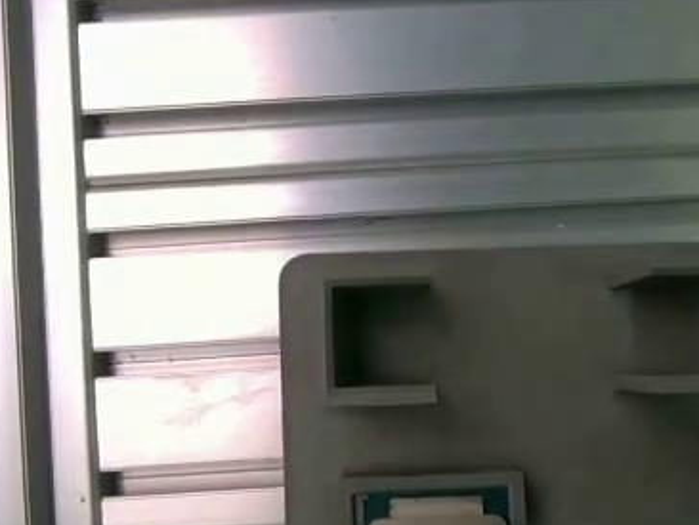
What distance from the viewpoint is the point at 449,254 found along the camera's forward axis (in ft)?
0.819

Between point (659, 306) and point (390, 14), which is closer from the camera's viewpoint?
point (659, 306)

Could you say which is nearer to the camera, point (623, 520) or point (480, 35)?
point (623, 520)

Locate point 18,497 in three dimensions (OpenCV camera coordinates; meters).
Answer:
(-0.109, 0.078, 0.250)

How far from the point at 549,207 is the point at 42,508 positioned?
197mm

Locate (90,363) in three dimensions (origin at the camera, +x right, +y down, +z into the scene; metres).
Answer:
(-0.086, 0.034, 0.256)

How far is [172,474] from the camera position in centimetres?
25.0

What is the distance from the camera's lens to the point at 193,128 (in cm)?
26.4

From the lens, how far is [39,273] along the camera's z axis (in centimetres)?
25.9

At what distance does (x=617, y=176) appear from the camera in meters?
0.256

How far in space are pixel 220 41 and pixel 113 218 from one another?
0.230 feet

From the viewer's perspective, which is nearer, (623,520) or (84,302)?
(623,520)

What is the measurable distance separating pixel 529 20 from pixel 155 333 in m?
0.165

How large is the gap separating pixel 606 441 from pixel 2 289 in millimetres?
205

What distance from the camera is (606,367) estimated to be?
0.793ft

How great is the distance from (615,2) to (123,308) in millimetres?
197

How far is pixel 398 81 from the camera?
26.2 centimetres

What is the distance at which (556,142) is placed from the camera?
258mm

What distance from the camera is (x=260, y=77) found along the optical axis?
264 millimetres

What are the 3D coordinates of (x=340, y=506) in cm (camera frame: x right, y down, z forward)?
(-0.3, 7.8, 23.7)

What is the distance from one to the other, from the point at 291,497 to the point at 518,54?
0.546ft
